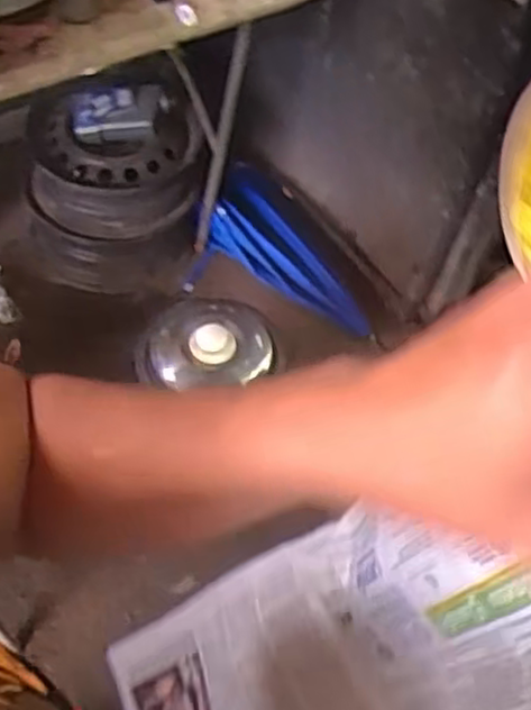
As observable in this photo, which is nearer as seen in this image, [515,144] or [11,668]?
[515,144]

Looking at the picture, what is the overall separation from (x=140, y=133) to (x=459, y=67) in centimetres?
69.2

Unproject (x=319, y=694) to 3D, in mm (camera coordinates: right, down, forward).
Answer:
(39, 252, 628)

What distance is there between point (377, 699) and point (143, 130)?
145.6 cm

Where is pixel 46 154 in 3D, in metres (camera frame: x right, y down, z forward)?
(-0.525, -0.482, 1.889)

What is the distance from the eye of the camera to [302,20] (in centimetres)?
175.8

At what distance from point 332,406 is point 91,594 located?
1.342 metres

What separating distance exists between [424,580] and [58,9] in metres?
1.138

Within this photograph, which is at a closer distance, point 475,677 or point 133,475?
point 133,475

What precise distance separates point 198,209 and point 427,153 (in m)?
0.564

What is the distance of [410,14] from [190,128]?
0.568m

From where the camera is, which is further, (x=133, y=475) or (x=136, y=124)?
(x=136, y=124)

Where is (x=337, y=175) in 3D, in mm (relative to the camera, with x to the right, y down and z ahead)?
(181, -460, 2060)

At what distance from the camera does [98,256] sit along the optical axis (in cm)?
190.2

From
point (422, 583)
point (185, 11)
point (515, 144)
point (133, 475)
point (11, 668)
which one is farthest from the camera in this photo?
point (185, 11)

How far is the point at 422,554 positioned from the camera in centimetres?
48.5

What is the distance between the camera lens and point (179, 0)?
1.369 meters

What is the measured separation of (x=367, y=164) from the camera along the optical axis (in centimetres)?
198.4

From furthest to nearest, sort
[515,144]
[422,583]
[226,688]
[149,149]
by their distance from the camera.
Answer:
[149,149]
[226,688]
[422,583]
[515,144]

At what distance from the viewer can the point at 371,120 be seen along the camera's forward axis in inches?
73.26

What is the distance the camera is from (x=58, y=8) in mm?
1278

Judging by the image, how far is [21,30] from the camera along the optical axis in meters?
1.290

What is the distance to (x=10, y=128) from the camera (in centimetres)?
212.4
